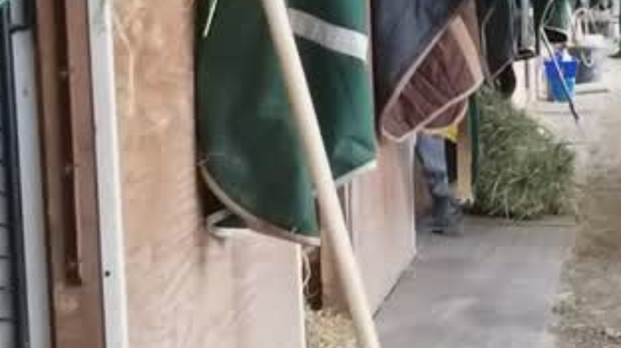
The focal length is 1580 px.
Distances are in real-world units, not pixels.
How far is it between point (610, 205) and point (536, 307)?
6.38 ft

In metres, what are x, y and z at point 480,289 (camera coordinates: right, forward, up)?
(0.47, 4.38, -0.32)

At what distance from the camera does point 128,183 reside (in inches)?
82.6

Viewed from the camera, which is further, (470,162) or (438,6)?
(470,162)

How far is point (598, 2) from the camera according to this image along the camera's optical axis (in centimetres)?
1427

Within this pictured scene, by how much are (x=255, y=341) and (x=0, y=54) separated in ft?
3.03

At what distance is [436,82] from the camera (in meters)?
3.74

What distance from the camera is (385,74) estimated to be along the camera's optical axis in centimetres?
369

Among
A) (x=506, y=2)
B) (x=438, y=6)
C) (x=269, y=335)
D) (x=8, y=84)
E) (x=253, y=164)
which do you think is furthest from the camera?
(x=506, y=2)

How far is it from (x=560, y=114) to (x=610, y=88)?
225cm

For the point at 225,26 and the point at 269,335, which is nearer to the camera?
the point at 225,26

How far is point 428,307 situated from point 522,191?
1.59 metres

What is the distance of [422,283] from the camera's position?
4.47 m

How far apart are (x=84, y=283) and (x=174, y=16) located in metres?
0.46

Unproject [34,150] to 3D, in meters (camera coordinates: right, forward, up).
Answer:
(-0.34, 2.01, 0.03)

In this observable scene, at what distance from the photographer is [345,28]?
2.40 metres

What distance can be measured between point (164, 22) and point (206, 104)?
0.17 meters

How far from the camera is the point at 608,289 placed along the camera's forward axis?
176 inches

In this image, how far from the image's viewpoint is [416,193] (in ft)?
17.8

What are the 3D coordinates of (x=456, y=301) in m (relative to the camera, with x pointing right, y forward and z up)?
(0.39, 4.24, -0.34)

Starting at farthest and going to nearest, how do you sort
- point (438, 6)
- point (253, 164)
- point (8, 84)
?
1. point (438, 6)
2. point (253, 164)
3. point (8, 84)

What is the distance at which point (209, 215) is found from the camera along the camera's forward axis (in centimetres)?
242

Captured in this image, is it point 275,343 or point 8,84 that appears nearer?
point 8,84
